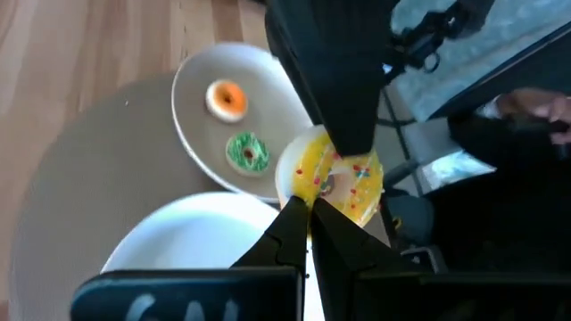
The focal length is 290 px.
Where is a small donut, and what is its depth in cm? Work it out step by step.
Pixel: (227, 99)
Endpoints: (206, 101), (247, 101)
Size in the image = 247 - 206 = 41 px
Real size ≈ 4.7 cm
Distance = focal length * real size / size in the image = 290 * 4.7 / 41 = 33.2 cm
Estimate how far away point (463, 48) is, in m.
1.500
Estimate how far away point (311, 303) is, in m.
0.272
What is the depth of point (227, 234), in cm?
27.1
